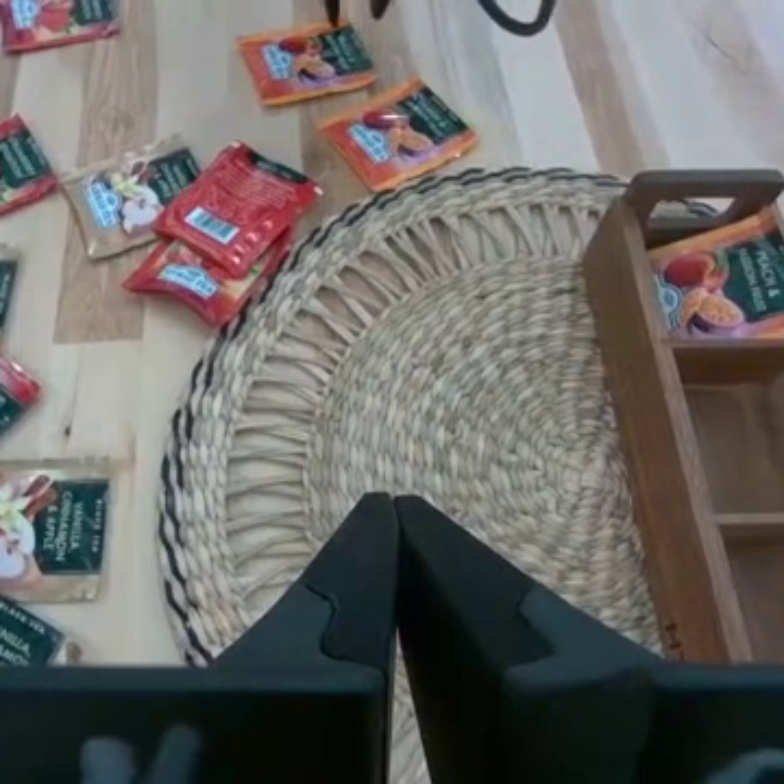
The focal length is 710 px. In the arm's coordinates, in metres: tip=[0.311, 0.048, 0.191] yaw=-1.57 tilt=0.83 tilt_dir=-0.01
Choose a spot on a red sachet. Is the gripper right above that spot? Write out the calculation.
Red sachet: pixel (238, 207)
Going straight down, the gripper lands at: (344, 665)
Gap right in the image ≈ -0.057 m
Gap up in the image ≈ 0.233 m
Image right, in the arm's axes = (cos(yaw), sin(yaw)) = (cos(-1.57), sin(-1.57)) = (0.001, -1.000)
Image up, in the arm's axes = (-sin(yaw), cos(yaw)) = (1.000, 0.001)
Move = gap right · image right + gap up · image up = -0.057 · (0.001, -1.000) + 0.233 · (1.000, 0.001) = (0.233, 0.057) m
Target = tip + move = (0.311, 0.048) + (0.233, 0.057) = (0.544, 0.105) m
Distance to move = √(0.233² + 0.057²) = 0.240 m
Lined up (within 0.02 m)? 0.240 ≥ 0.02, so no
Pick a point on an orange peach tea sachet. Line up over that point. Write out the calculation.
Orange peach tea sachet: pixel (397, 133)
Going straight down, the gripper lands at: (344, 665)
Gap right in the image ≈ 0.033 m
Gap up in the image ≈ 0.300 m
Image right, in the arm's axes = (cos(yaw), sin(yaw)) = (cos(-1.57), sin(-1.57)) = (0.001, -1.000)
Image up, in the arm's axes = (-sin(yaw), cos(yaw)) = (1.000, 0.001)
Move = gap right · image right + gap up · image up = 0.033 · (0.001, -1.000) + 0.300 · (1.000, 0.001) = (0.300, -0.033) m
Target = tip + move = (0.311, 0.048) + (0.300, -0.033) = (0.611, 0.015) m
Distance to move = √(0.300² + (-0.033)²) = 0.302 m
Already lined up (within 0.02 m)? 0.302 ≥ 0.02, so no
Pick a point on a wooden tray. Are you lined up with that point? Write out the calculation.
Wooden tray: pixel (780, 562)
Going straight down, the gripper lands at: (344, 665)
Gap right in the image ≈ 0.186 m
Gap up in the image ≈ 0.040 m
Image right, in the arm's axes = (cos(yaw), sin(yaw)) = (cos(-1.57), sin(-1.57)) = (0.001, -1.000)
Image up, in the arm's axes = (-sin(yaw), cos(yaw)) = (1.000, 0.001)
Move = gap right · image right + gap up · image up = 0.186 · (0.001, -1.000) + 0.040 · (1.000, 0.001) = (0.040, -0.186) m
Target = tip + move = (0.311, 0.048) + (0.040, -0.186) = (0.351, -0.138) m
Distance to move = √(0.040² + (-0.186)²) = 0.190 m
Lined up (within 0.02 m)? 0.190 ≥ 0.02, so no
